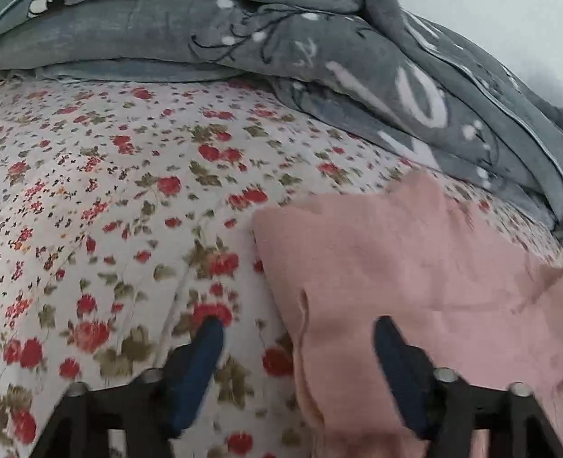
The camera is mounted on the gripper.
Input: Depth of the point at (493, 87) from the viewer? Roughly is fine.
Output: 31 centimeters.
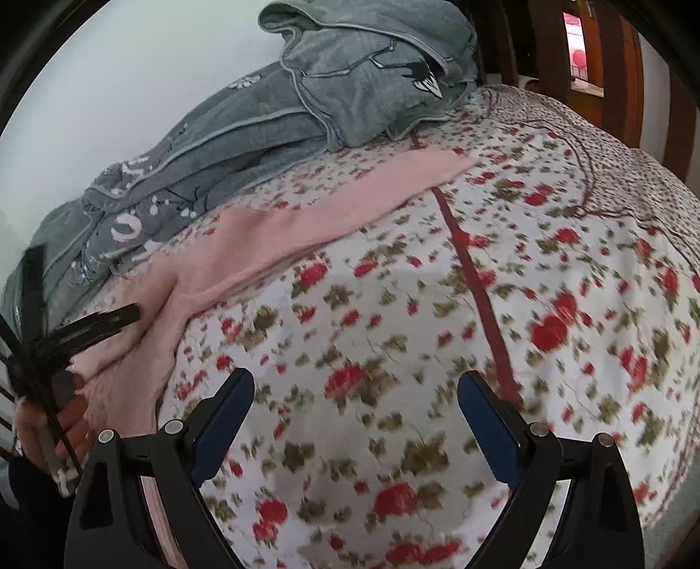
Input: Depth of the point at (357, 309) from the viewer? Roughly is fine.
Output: 18 centimeters.
